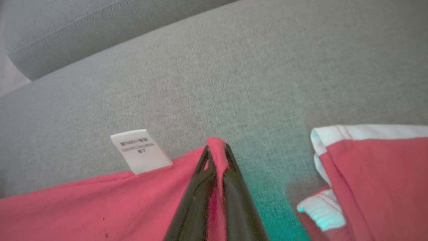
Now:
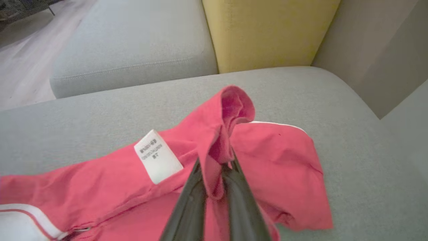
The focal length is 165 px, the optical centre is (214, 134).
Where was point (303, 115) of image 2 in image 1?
out of view
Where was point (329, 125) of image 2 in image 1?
out of view
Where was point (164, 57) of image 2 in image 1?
out of view
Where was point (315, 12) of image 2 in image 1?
out of view
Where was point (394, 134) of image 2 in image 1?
out of view
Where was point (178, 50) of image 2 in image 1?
out of view
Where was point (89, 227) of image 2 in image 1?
out of view
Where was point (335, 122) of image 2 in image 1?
out of view
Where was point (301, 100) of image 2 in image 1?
out of view
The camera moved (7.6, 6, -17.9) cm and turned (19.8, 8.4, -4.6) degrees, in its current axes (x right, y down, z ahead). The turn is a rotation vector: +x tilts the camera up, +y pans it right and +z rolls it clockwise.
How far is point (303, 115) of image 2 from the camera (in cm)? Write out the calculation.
In image 1: out of view, so can't triangulate
Estimated depth ≈ 31.2 cm
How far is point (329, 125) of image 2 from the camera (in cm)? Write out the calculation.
In image 1: out of view, so can't triangulate
Estimated depth ≈ 29.6 cm
